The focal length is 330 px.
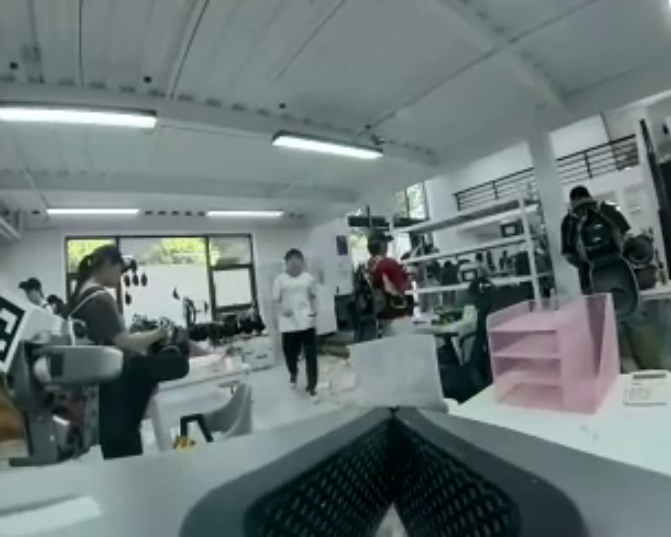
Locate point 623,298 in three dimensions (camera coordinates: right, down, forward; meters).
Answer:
(2.023, 0.246, 1.820)

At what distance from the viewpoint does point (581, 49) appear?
198.9cm

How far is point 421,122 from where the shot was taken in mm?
3448

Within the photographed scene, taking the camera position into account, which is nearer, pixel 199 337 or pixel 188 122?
pixel 188 122

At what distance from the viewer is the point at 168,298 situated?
619.0 centimetres

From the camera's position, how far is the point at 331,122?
333.9 centimetres

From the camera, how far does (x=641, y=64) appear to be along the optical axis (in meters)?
2.04

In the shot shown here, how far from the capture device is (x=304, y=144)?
296.3 cm

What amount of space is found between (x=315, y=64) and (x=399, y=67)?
2.273 feet

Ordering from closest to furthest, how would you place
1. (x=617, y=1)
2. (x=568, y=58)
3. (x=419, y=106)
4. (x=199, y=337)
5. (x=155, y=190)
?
(x=617, y=1) < (x=568, y=58) < (x=419, y=106) < (x=155, y=190) < (x=199, y=337)

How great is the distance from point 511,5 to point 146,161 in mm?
4036

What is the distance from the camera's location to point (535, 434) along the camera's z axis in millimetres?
696

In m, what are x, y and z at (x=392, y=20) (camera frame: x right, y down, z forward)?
(0.332, -1.688, 1.904)

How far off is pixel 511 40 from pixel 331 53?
1420mm

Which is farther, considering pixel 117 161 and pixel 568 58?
pixel 117 161

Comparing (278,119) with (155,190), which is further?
(155,190)

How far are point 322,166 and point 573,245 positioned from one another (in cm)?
340.6

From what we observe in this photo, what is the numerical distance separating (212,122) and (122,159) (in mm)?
1651

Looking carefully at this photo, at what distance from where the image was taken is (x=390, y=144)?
12.927ft

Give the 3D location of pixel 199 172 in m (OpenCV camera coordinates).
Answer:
(-1.835, -1.239, 4.276)

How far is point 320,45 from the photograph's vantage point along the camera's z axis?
214.4 cm

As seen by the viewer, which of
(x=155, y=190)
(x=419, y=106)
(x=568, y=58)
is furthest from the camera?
(x=155, y=190)

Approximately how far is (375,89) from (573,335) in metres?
2.70
